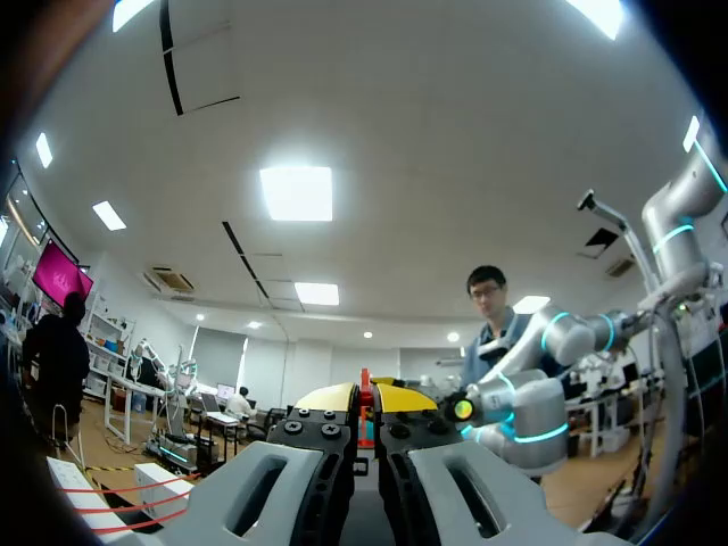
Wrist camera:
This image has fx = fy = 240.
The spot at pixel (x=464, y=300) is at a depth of 3.6 meters.
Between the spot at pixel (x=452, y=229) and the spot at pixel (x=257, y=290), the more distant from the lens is the spot at pixel (x=257, y=290).
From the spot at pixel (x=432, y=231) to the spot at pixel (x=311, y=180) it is 1.3 meters.
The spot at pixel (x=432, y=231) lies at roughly 2.3 meters from the camera.
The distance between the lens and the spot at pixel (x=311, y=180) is 1.7 meters.
